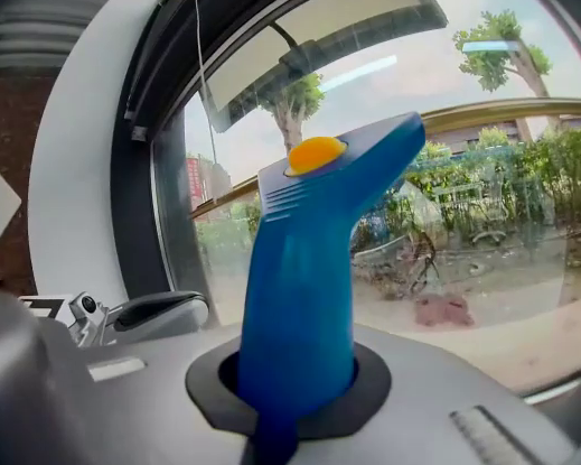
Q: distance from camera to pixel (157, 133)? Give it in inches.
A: Its depth is about 14.9 inches.
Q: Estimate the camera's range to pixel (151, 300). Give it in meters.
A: 0.147 meters.
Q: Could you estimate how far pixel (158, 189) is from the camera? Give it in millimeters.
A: That's 431 millimeters.
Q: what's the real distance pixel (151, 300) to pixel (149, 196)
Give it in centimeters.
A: I get 41.1 centimeters.
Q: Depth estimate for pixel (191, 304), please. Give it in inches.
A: Approximately 5.5 inches.
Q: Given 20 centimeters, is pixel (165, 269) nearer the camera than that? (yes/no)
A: no
